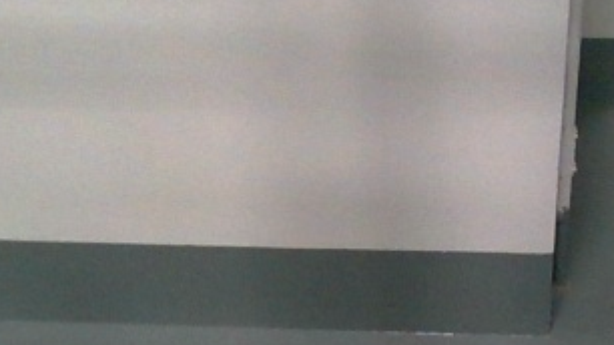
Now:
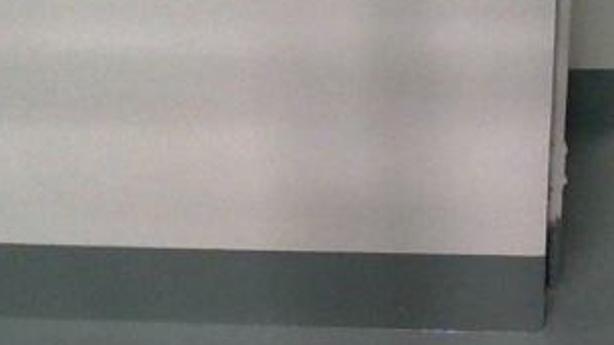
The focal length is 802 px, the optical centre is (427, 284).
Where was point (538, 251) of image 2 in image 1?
[546, 248]
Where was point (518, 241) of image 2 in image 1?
[524, 236]
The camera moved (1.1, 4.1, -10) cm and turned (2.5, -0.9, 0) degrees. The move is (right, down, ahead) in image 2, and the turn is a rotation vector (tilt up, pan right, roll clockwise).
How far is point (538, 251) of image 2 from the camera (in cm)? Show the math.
Match in image 1: (546, 248)
Lens distortion: small
Corrected for the turn = (546, 248) rotated by (-2.5, 0.9, 0) degrees = (559, 283)
Shift in y = 283 - 251 = 32 px
Pixels from centre = 283 - 284 = -1 px
Depth = (focal length × move down - pixels from centre × move ahead) / shift = (802 × 4.1 - (-1) × (-10)) / 32 = (3288.2 - 10) / 32 = 3278.2 / 32 = 102.4 cm
